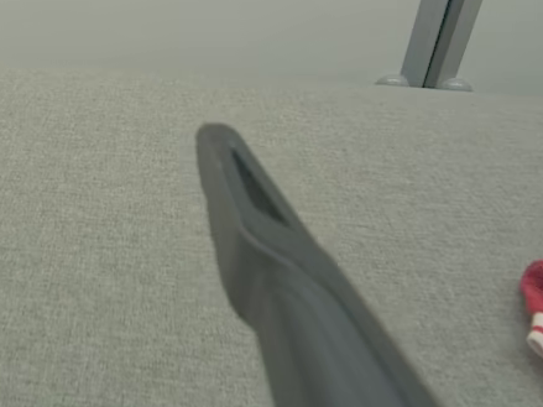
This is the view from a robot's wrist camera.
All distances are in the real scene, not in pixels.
The estimated distance from the spot at (437,203) to the spot at (29,116) is 23.1 cm.
The camera sees the spot at (318,118) at a depth of 39.4 cm.
The picture puts the spot at (470,107) at a depth of 44.3 cm.
Seen from the camera, the spot at (434,187) lies at a depth of 34.5 cm.
The camera sees the spot at (29,116) at a depth of 35.1 cm.
From the viewpoint of this photo, the spot at (181,203) is 30.2 cm away.
The actual distance between the spot at (181,203) and the spot at (318,118) is close to 12.9 cm.
